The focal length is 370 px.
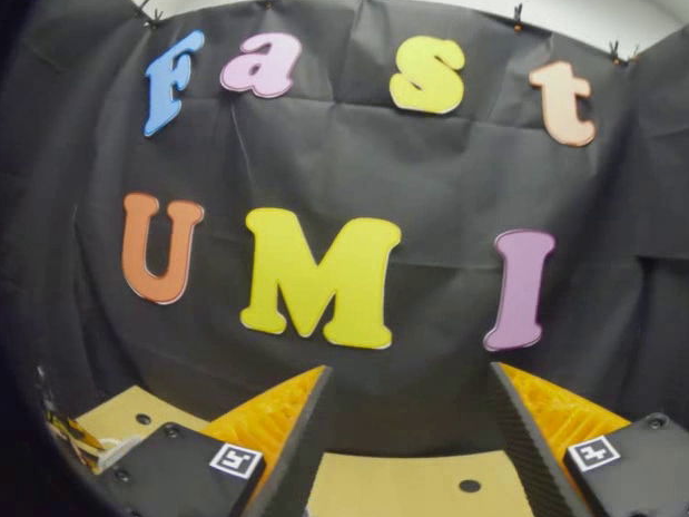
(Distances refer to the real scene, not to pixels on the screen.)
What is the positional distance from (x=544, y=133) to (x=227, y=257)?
34.03 inches

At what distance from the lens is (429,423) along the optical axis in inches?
31.54

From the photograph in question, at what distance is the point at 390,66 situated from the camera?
782mm

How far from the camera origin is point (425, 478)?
72.8 cm

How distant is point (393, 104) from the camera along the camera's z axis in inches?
31.08

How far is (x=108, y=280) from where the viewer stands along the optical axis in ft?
3.108

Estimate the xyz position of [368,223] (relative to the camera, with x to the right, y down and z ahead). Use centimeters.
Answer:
(5.3, -8.7, 78.1)

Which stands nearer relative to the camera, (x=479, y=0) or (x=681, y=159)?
(x=681, y=159)

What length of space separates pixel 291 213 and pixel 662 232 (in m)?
0.990

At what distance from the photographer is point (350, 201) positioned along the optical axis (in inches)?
30.95

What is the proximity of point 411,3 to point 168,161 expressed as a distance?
0.841 metres

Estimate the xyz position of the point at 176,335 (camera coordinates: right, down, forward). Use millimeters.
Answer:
(-466, 240, 905)

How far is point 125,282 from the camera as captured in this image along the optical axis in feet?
3.082

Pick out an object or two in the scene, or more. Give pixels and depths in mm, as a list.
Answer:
- table (407, 508): 600 mm

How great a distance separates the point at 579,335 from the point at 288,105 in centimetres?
99.1

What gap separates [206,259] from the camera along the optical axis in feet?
2.879

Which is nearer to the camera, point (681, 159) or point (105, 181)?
point (681, 159)
